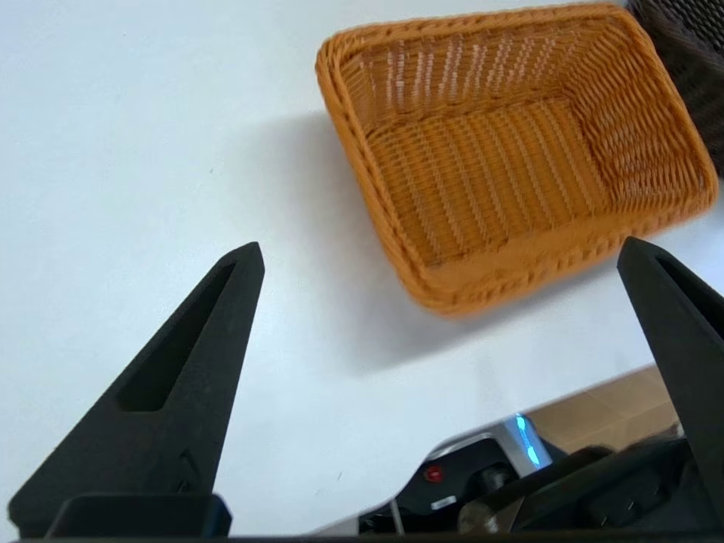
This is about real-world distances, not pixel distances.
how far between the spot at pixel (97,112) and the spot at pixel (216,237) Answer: ~11.8 centimetres
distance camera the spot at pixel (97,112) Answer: ~35.6 centimetres
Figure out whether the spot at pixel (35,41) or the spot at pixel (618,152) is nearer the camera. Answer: The spot at pixel (35,41)
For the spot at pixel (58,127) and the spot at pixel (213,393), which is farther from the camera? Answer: The spot at pixel (58,127)
